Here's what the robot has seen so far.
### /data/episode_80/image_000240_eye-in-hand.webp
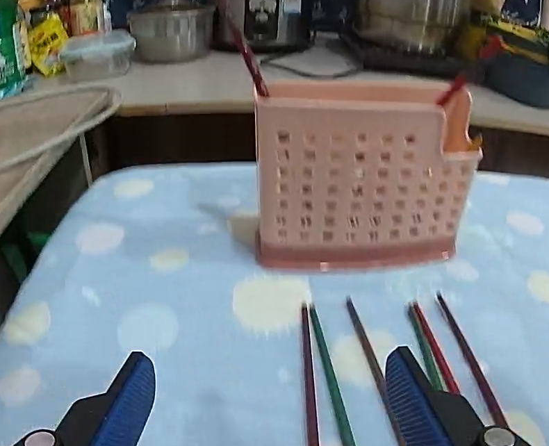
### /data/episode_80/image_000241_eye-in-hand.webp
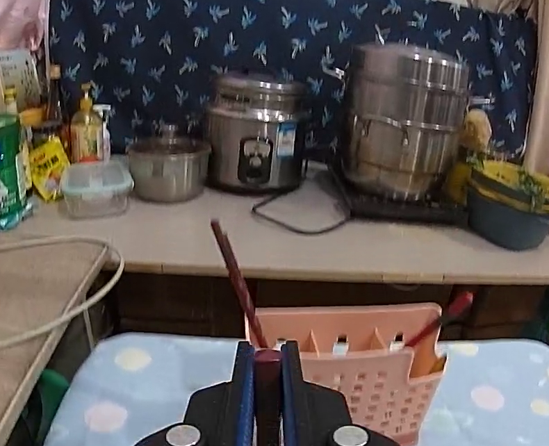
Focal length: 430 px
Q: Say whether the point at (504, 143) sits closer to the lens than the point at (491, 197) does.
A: No.
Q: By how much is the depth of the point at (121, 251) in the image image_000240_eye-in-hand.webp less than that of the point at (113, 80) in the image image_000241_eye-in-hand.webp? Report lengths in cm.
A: 76.1 centimeters.
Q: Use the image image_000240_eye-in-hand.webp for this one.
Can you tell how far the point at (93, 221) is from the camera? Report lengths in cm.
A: 41.3 centimeters.
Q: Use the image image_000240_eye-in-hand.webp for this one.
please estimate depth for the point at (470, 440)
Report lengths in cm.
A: 7.3 centimeters.
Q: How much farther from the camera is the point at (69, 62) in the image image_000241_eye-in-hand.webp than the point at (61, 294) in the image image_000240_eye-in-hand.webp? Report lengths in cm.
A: 76.3 centimeters.
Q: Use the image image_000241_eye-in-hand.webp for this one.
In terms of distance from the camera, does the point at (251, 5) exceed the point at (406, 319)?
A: Yes.
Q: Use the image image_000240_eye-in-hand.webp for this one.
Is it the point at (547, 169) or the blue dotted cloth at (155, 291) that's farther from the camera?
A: The point at (547, 169).
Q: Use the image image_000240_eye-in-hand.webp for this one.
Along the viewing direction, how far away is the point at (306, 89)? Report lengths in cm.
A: 33.7 centimeters.
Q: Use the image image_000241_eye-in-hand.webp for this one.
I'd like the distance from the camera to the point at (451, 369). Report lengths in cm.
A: 51.3 centimeters.
